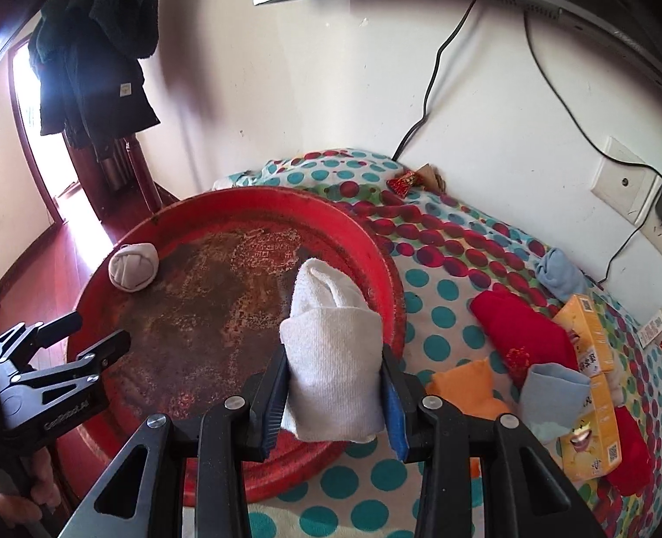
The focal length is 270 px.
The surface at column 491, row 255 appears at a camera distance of 285 millimeters.
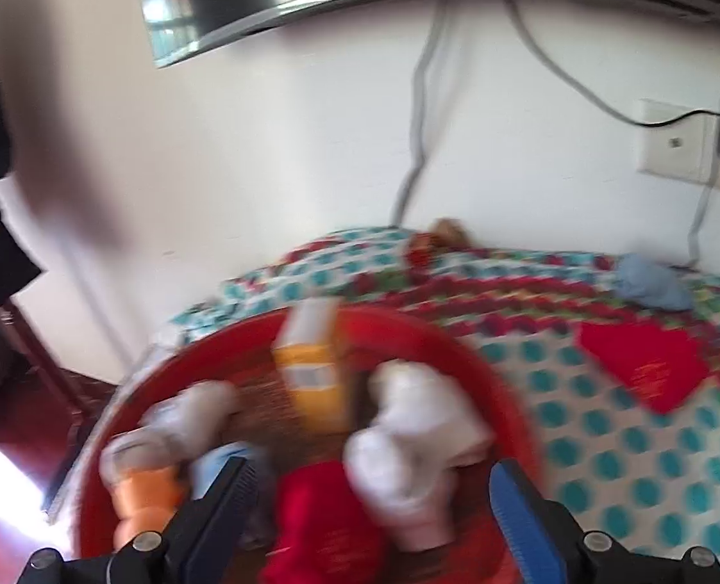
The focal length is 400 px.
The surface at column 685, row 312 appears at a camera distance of 311 millimeters.
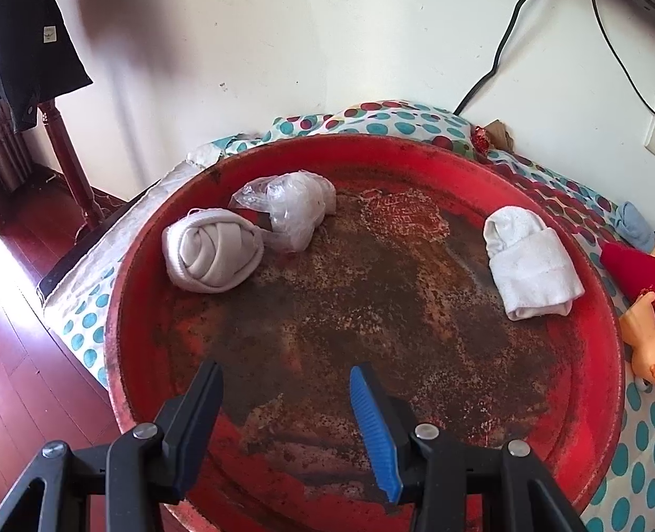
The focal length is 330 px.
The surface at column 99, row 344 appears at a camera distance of 309 millimeters.
